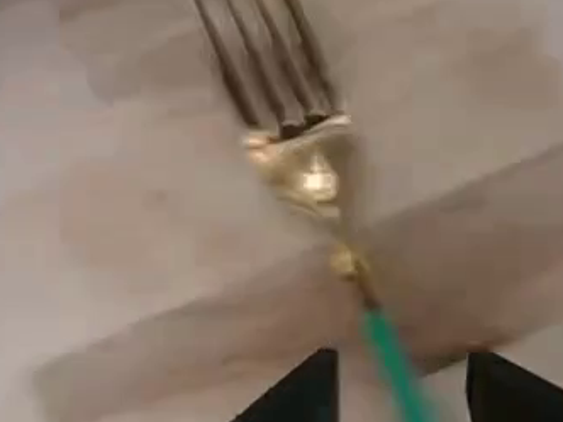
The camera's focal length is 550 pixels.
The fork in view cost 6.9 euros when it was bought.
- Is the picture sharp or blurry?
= Quite blurry
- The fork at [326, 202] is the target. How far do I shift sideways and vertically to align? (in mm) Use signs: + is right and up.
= (-20, 25)
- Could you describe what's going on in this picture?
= A fork with a gold-coloured neck and a green handle lies across a pale surface with brownish, wood-like bands. Two dark gripper tips show at the bottom edge, on either side of the handle.
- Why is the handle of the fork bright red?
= The fork's handle is actually green, not red.
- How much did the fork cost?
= 6.9 euros
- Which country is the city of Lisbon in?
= Portugal
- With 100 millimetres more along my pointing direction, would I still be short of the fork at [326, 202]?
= no
